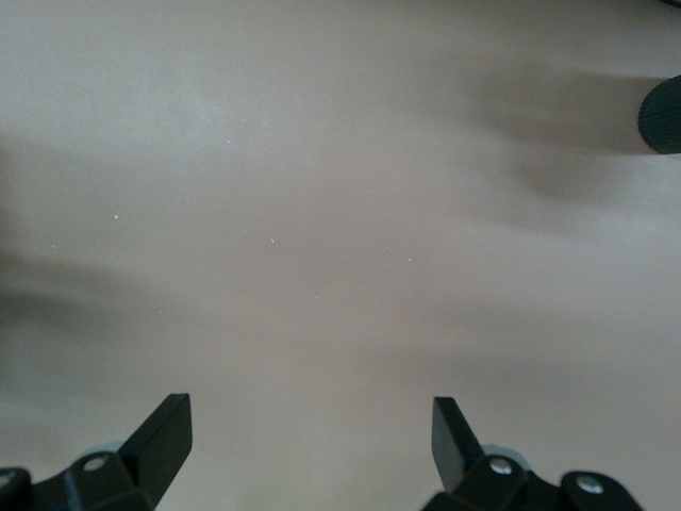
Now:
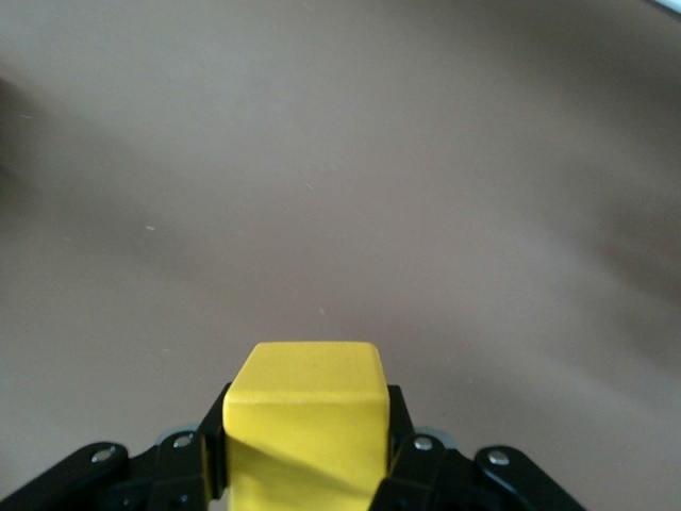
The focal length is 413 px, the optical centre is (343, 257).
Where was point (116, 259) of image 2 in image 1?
[99, 249]
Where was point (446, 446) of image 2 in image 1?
on the gripper
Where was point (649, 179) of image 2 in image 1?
[497, 47]
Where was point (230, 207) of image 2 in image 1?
[173, 178]
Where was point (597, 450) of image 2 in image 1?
[531, 285]
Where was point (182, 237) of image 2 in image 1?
[144, 215]
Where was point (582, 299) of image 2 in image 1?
[476, 163]
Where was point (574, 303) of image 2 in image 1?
[471, 169]
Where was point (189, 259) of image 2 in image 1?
[156, 230]
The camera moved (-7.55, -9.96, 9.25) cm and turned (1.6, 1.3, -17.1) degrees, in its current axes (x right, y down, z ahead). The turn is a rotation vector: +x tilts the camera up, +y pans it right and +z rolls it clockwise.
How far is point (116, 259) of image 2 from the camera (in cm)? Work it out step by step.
Same point in image 1: (99, 249)
Lens distortion: small
Corrected for the turn = (99, 249) rotated by (-1.6, -1.3, 17.1) degrees = (99, 187)
Parallax in y = 187 − 259 = -72 px
Pixels from centre = 187 − 257 = -70 px
Depth = (focal length × move down − pixels from centre × move ahead) / parallax = (413 × (-9.96) − (-70) × 9.25) / (-72) = (-4113.48 − (-647.5)) / (-72) = -3465.98 / (-72) = 48.1 cm
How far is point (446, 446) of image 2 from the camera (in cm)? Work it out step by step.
Same point in image 1: it moves with the camera, so can't triangulate
Depth by eye ≈ 11.2 cm
